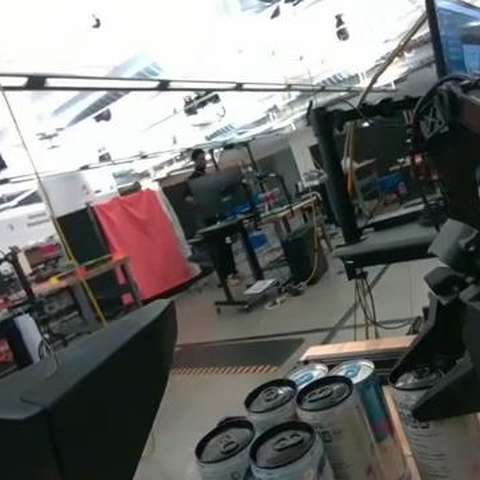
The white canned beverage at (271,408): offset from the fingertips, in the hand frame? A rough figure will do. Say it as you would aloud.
Left: twenty-one millimetres, down: two hundred twenty millimetres, forward: two hundred twenty-two millimetres.
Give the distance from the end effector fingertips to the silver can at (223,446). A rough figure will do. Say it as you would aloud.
Two hundred ninety-five millimetres.
